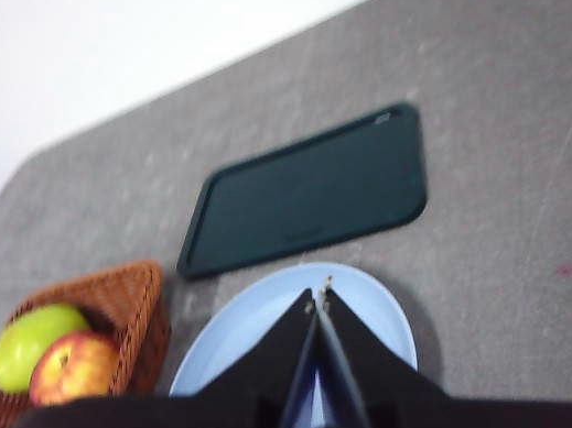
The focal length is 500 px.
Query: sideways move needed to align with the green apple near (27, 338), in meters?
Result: 0.252m left.
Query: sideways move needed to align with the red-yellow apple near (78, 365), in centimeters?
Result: 18.5cm left.
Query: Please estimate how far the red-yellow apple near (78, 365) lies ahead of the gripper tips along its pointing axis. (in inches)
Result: 8.3in.
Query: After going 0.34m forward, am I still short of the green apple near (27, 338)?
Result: No.
